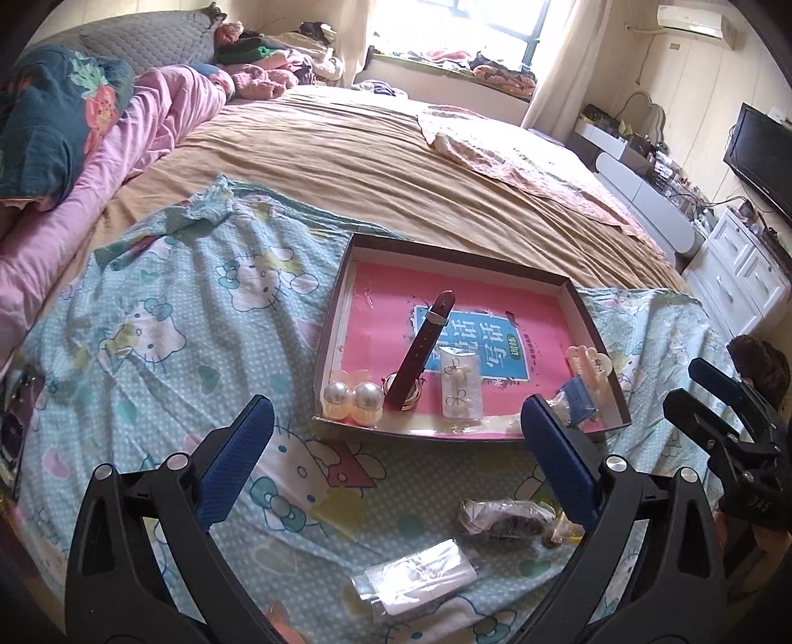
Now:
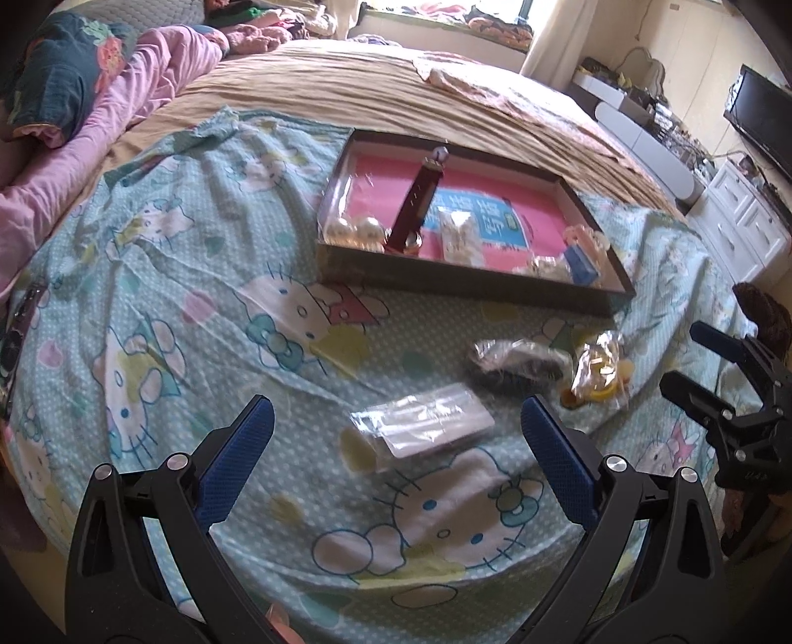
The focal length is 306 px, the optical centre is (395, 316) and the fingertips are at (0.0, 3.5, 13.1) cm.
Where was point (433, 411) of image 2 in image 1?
[424, 568]
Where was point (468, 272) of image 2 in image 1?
[463, 441]
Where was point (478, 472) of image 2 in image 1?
[458, 615]
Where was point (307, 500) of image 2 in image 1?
[315, 633]
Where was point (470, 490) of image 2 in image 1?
[451, 627]
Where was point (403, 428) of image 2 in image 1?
[397, 583]
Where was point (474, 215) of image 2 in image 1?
[476, 347]
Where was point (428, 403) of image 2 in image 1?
[420, 560]
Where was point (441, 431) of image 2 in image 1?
[430, 587]
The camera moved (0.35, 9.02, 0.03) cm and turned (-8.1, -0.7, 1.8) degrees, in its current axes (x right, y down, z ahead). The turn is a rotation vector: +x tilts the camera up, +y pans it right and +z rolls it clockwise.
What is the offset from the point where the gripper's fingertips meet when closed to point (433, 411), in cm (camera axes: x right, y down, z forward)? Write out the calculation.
Same point in image 1: (424, 568)
Lens distortion: too large to triangulate
Estimated depth: about 16.6 cm
Right of the camera: about 2.2 cm
Down from the camera: about 5.4 cm
Offset = (right, down, depth) - fingertips = (2.2, 5.4, 16.6) - (0.0, 3.5, 13.1) = (2.2, 1.9, 3.5) cm
Would the fingertips close on that exact spot? no
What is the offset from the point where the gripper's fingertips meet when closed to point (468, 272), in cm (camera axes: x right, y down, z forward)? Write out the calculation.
Same point in image 1: (463, 441)
Lens distortion: too large to triangulate
Estimated depth: about 21.1 cm
Right of the camera: about 5.2 cm
Down from the camera: about -3.1 cm
Offset = (right, down, depth) - fingertips = (5.2, -3.1, 21.1) - (0.0, 3.5, 13.1) = (5.2, -6.6, 8.0) cm
Would the fingertips close on that exact spot? no
